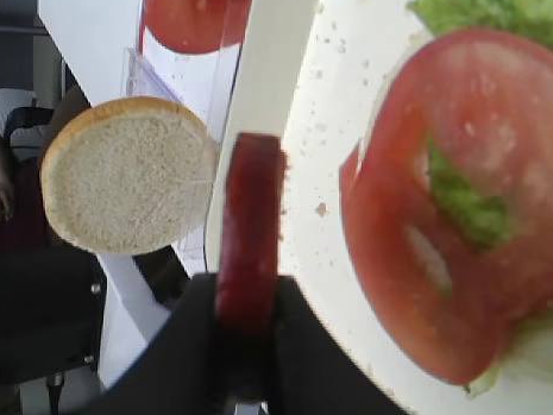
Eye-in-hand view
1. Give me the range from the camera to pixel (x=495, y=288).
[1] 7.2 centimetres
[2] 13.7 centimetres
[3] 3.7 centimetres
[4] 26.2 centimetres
[2] 13.7 centimetres
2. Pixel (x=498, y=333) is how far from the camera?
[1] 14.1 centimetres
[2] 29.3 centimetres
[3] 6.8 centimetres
[1] 14.1 centimetres
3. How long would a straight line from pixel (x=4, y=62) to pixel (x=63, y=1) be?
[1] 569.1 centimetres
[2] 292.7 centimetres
[2] 292.7 centimetres
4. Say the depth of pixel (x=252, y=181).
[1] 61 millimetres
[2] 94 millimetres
[2] 94 millimetres
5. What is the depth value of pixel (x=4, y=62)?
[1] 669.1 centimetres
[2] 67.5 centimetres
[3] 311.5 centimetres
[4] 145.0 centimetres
[3] 311.5 centimetres
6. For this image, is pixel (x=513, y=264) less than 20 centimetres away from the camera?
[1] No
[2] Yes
[2] Yes
